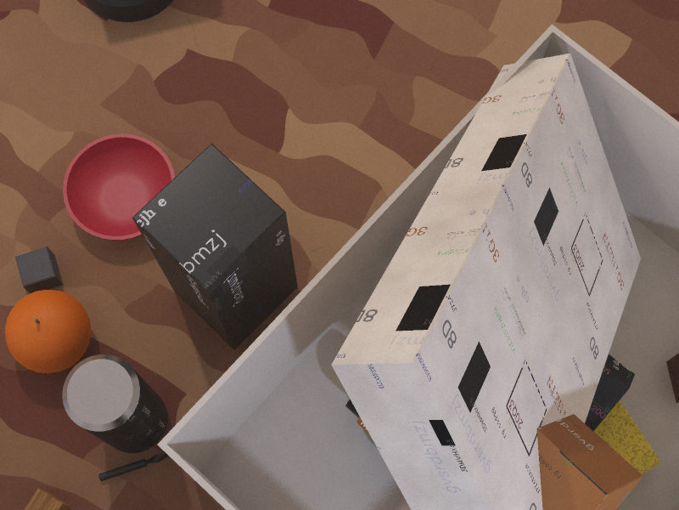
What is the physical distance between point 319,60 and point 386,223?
0.242 metres

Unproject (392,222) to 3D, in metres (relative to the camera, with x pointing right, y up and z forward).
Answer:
(0.038, 0.024, 0.812)

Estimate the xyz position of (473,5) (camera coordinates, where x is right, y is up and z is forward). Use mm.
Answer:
(118, 221, 997)

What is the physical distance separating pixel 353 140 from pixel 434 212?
0.935 ft

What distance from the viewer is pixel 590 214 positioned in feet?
2.611

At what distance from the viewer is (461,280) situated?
62.7cm

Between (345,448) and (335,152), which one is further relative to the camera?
(335,152)

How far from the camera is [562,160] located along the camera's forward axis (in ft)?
2.495

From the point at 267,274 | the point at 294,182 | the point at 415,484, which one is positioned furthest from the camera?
the point at 294,182

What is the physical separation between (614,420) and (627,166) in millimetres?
196

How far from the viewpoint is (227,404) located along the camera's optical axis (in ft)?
2.577

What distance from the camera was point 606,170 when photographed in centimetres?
82.9

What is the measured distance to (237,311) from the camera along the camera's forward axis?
826 millimetres

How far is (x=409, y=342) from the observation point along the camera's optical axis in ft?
1.942

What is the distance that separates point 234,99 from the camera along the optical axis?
38.26 inches

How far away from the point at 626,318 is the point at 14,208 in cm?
51.5

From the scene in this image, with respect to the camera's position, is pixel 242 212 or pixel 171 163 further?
pixel 171 163
